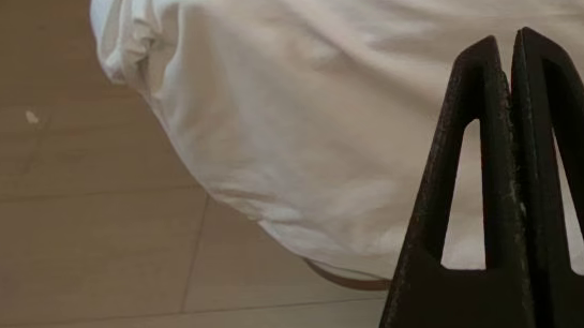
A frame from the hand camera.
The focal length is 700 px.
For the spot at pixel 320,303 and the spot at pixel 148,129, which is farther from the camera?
The spot at pixel 148,129
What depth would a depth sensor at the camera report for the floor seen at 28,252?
Approx. 42.4 in
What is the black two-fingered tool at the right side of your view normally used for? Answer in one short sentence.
It is a gripper used for grasping and holding objects.
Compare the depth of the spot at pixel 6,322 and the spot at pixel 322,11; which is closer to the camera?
The spot at pixel 322,11
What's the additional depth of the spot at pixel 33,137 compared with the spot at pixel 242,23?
Approx. 30.6 in
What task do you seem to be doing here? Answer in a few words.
Possibly handling white fabric
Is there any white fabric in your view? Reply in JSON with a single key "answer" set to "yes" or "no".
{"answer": "yes"}
